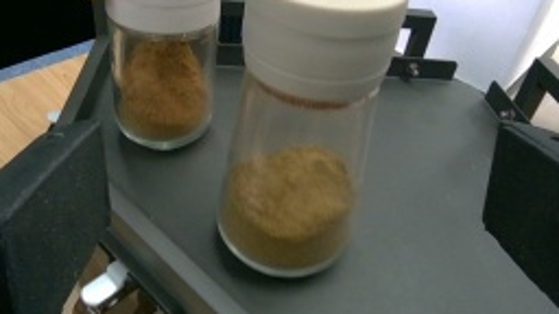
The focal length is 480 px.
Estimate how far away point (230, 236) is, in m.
0.20
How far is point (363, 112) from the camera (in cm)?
16.6
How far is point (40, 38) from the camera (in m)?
1.25
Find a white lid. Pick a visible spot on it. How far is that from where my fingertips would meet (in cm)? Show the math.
Where the fingertips would meet: pixel (292, 146), depth: about 11.2 cm
White lid: pixel (328, 1), depth: about 13.5 cm
Ahead = object depth - fingertip depth = 13.5 - 11.2 = 2.3 cm
Right of the fingertips: about 1.2 cm
Down from the fingertips: about -4.0 cm
Straight-line distance = sqrt(ahead^2 + right^2 + down^2) = sqrt(2.3^2 + 1.2^2 + (-4.0)^2) = 4.8 cm
